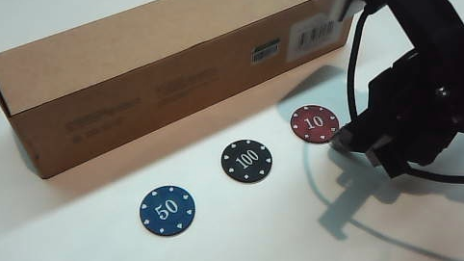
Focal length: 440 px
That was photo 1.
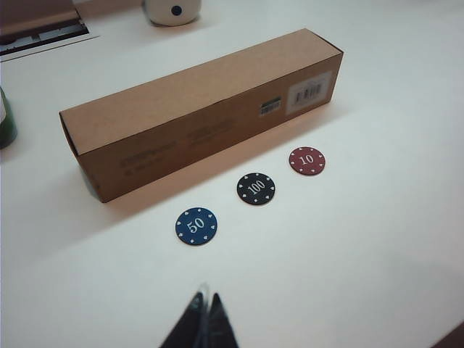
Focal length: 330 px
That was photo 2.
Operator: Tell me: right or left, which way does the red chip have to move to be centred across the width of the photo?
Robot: Left.
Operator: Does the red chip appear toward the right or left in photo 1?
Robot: Right.
